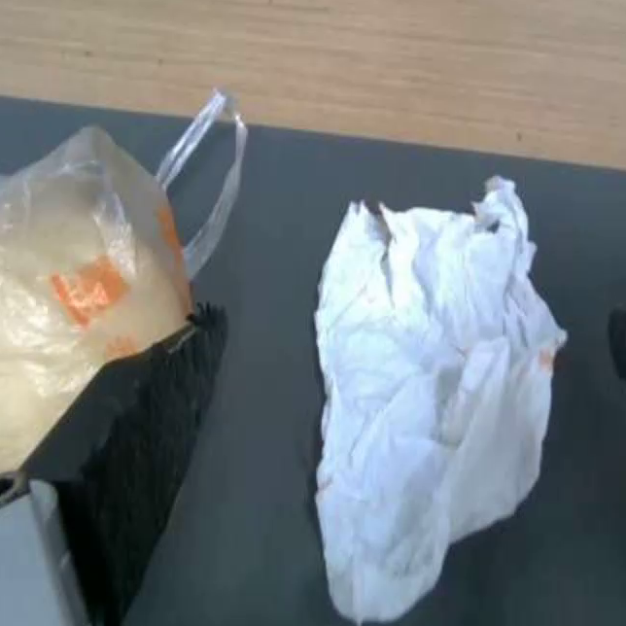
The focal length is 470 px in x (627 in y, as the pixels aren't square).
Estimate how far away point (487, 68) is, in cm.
29.6
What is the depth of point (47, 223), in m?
0.12
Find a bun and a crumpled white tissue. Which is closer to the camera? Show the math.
Bun: at (26, 303), depth ~ 11.3 cm
Crumpled white tissue: at (426, 392), depth ~ 15.2 cm
Comparison: 11.3 < 15.2
Closer to the camera: bun
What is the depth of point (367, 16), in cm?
30.6
